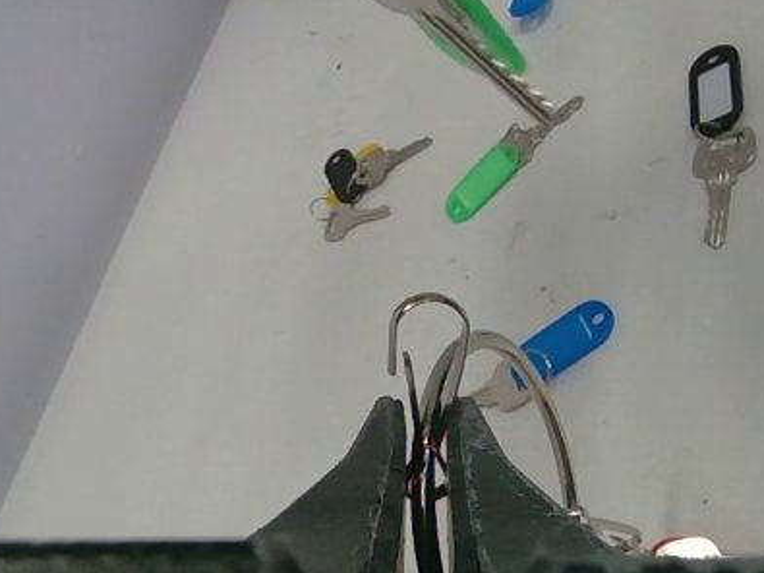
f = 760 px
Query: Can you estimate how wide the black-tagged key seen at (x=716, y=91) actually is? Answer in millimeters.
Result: roughly 22 mm
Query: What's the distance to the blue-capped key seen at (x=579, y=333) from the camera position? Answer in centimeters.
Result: About 30.5 cm.
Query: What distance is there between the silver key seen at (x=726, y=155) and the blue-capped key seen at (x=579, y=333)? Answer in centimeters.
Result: About 9.1 cm, straight-line.
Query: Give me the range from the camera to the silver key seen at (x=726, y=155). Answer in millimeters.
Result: 299 mm.
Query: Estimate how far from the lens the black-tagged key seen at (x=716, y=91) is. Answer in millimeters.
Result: About 315 mm from the camera.
